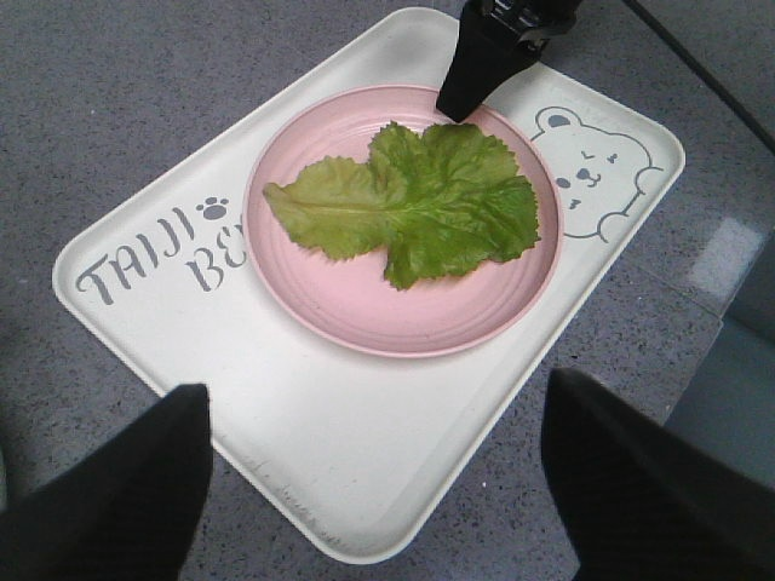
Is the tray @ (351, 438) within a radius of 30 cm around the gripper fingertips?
yes

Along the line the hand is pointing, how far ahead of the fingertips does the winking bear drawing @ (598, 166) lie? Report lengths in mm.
331 mm

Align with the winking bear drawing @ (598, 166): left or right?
right

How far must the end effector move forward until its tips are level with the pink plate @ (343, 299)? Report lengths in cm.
23.9 cm

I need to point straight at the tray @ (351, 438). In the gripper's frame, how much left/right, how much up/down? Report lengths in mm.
left: 9 mm, then down: 135 mm

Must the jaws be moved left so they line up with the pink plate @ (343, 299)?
yes

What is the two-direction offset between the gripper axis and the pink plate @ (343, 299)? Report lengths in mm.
left: 15 mm, then down: 86 mm

